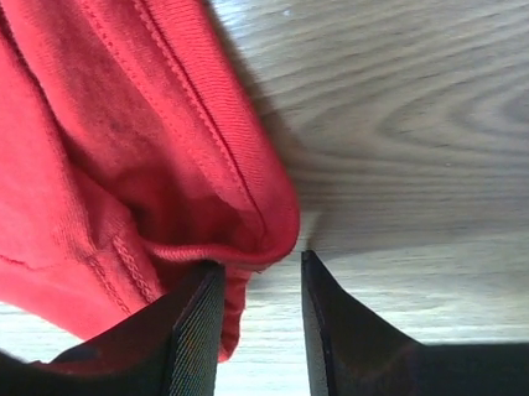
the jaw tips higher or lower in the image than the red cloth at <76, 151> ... lower
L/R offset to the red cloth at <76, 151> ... left by 4.4 cm
